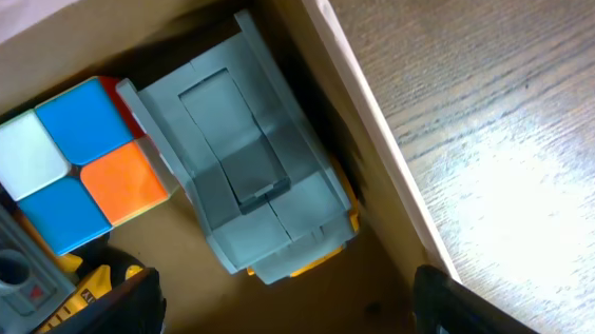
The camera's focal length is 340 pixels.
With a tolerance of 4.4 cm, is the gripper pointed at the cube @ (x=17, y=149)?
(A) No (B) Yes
A
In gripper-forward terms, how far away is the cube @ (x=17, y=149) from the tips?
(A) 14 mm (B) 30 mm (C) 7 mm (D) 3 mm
B
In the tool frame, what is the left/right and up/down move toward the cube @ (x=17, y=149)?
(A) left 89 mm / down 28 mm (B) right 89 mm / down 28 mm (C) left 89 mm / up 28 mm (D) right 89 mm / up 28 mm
C
